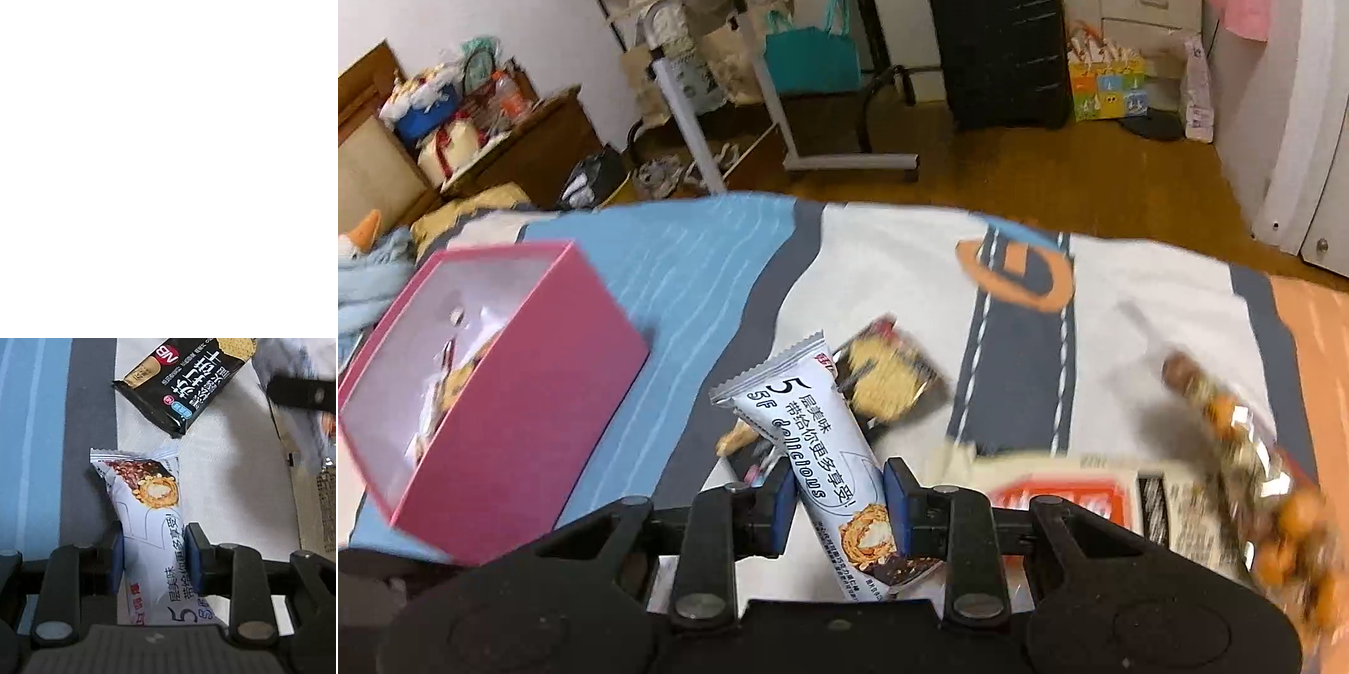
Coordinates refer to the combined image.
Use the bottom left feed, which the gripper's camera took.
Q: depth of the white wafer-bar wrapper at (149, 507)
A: The depth is 152 mm.
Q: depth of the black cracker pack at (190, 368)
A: The depth is 220 mm.
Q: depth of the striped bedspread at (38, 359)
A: The depth is 206 mm.
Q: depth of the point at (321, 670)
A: The depth is 52 mm.
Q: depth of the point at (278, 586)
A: The depth is 100 mm.
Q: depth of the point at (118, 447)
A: The depth is 207 mm.
